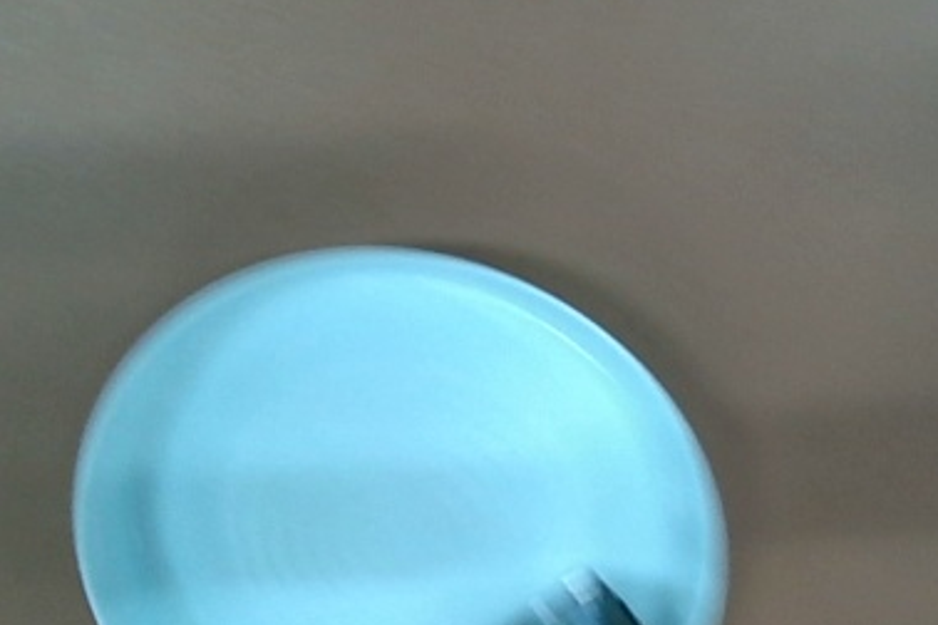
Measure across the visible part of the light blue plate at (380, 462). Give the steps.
True size ~ 18.1 cm
Opposite edges: (76, 527), (695, 439)
Size in the image = sqrt((695 - 76)**2 + (527 - 439)**2) = 625 px
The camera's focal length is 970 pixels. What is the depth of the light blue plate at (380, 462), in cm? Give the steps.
Depth = focal length * true size / size in the image = 970 * 18.1 / 625 = 28.1 cm
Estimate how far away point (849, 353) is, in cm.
27.7
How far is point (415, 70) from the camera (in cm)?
25.4
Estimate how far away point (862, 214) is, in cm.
26.4
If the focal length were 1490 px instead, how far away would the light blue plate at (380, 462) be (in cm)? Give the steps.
Depth = focal length * true size / size in the image = 1490 * 18.1 / 625 = 43.2 cm
